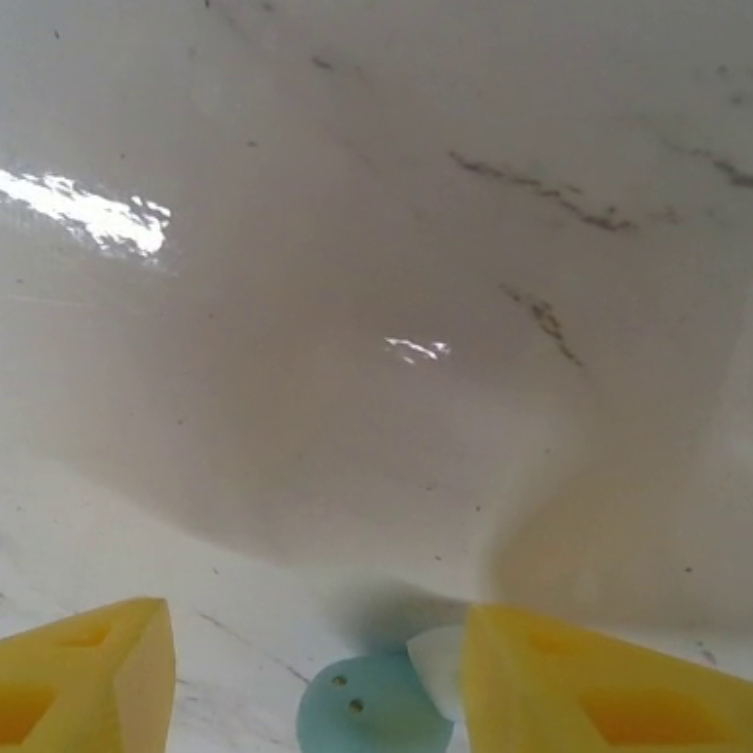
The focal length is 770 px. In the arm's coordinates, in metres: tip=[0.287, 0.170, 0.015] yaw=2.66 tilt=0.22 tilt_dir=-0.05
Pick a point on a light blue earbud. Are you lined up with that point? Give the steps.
Light blue earbud: pixel (363, 730)
Where the gripper would land: (330, 580)
Offset right in the image ≈ 0.007 m
Offset up in the image ≈ -0.012 m
Image right, in the arm's axes = (cos(yaw), sin(yaw)) = (cos(2.66), sin(2.66)) = (-0.886, 0.463)
Image up, in the arm's axes = (-sin(yaw), cos(yaw)) = (-0.463, -0.886)
Move = offset right × image right + offset up × image up = 0.007 × (-0.886, 0.463) + (-0.012) × (-0.463, -0.886) = (-0.001, 0.014) m
New position = tip + move = (0.287, 0.170) + (-0.001, 0.014) = (0.286, 0.184) m
Distance to move = √((-0.001)² + 0.014²) = 0.014 m
Lined up (within 0.02 m)? 0.014 < 0.02, so yes
